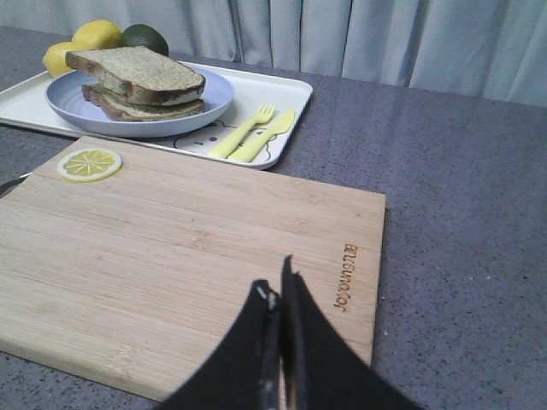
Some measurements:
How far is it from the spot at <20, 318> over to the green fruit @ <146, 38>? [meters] 0.473
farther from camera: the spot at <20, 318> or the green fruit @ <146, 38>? green fruit @ <146, 38>
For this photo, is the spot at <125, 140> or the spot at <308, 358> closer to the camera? spot at <308, 358>
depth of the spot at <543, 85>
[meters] 0.655
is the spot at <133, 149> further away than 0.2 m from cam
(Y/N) Y
